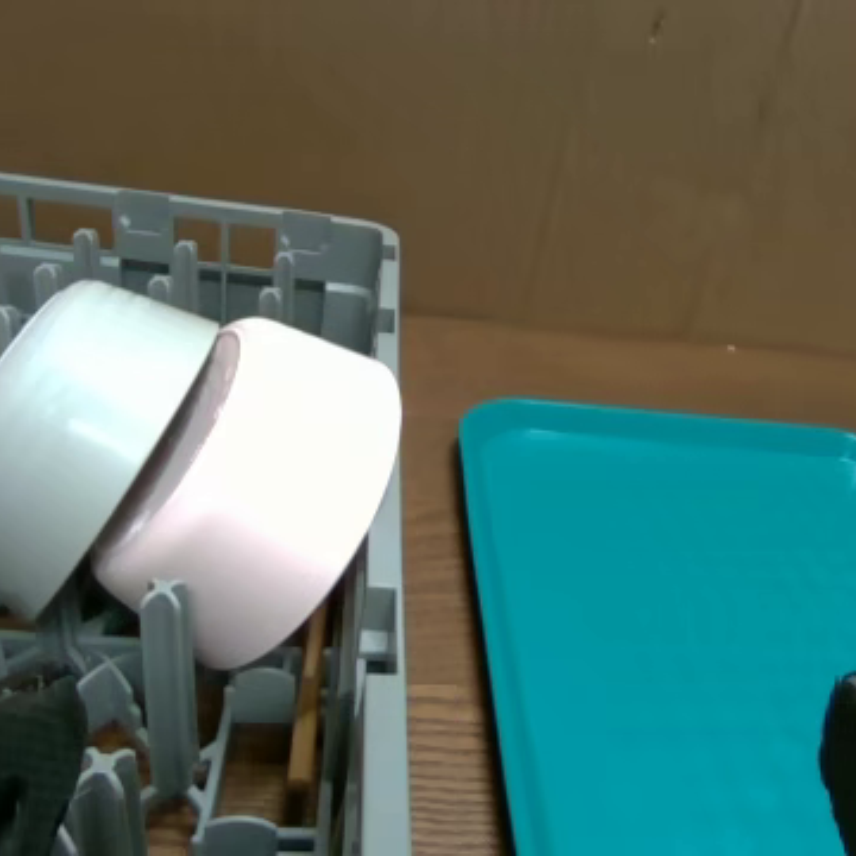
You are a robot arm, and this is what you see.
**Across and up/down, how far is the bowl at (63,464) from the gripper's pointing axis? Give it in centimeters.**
Move 10.7 centimeters left and 2.9 centimeters down.

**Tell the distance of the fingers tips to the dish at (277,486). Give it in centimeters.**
13.3 centimeters, roughly.

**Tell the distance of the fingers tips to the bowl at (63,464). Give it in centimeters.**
15.9 centimeters, roughly.

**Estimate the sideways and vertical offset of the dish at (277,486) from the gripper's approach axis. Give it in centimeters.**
You'd move 5.0 centimeters left and 3.8 centimeters down.

